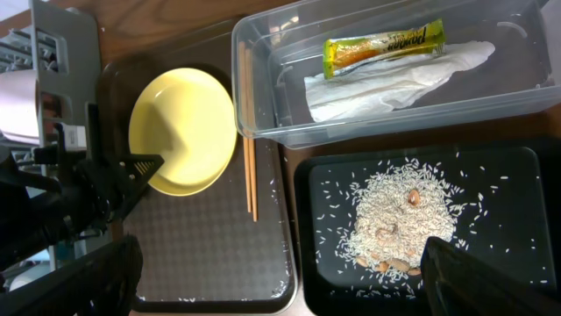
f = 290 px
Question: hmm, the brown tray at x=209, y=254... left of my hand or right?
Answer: left

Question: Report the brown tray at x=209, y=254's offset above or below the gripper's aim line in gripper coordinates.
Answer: The gripper should go 9.0 in down.

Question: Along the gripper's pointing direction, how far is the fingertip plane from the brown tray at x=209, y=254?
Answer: Roughly 9.5 in ahead of the tips.

